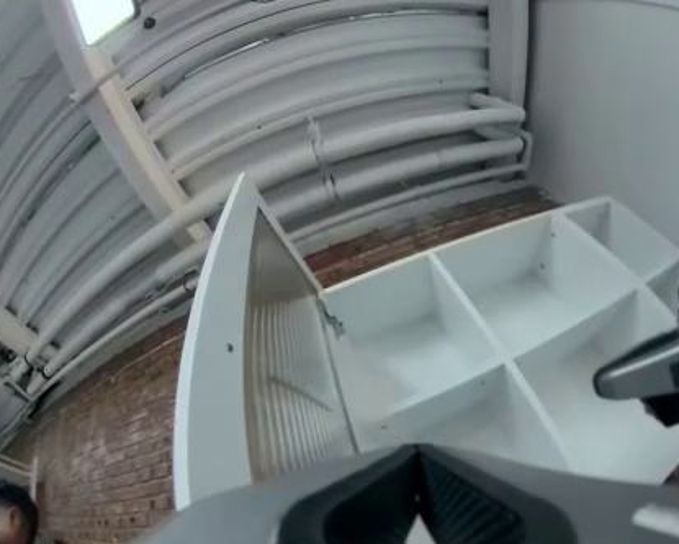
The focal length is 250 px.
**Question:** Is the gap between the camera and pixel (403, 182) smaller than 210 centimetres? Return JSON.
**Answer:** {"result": true}

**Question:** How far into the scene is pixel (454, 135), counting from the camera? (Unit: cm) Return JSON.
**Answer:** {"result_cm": 132.1}

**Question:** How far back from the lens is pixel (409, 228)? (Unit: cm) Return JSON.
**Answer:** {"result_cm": 120.0}

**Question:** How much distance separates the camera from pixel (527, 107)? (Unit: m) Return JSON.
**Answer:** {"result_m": 1.066}

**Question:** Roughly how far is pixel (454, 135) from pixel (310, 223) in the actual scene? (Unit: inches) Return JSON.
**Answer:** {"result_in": 38.9}

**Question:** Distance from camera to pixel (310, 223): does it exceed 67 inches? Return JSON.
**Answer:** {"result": false}

